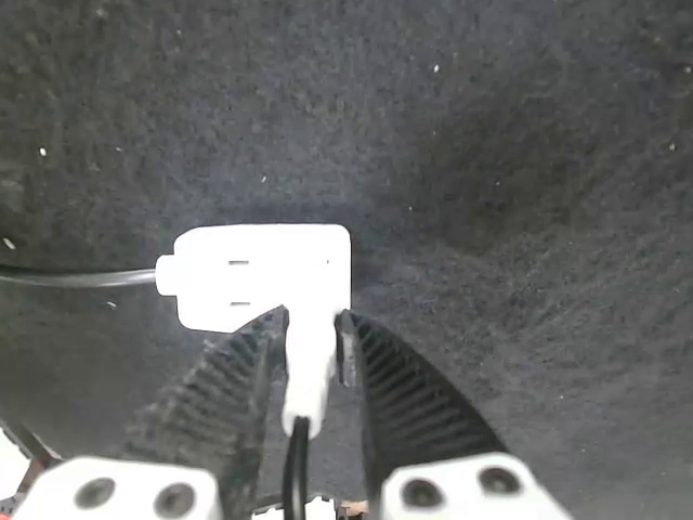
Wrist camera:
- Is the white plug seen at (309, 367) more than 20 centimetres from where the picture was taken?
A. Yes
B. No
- B
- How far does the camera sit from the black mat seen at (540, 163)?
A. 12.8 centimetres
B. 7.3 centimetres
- A
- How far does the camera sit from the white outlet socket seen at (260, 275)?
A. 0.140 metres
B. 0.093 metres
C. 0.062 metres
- A
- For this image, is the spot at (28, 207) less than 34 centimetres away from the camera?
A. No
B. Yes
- B
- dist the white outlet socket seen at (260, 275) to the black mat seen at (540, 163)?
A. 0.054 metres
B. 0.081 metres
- B
